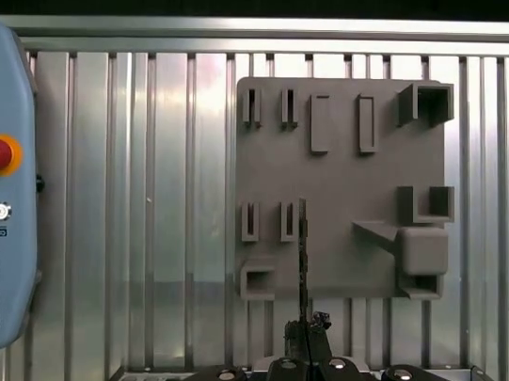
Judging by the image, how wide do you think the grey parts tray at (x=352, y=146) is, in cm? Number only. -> 20.1
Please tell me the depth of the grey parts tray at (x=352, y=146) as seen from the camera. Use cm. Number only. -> 37.0
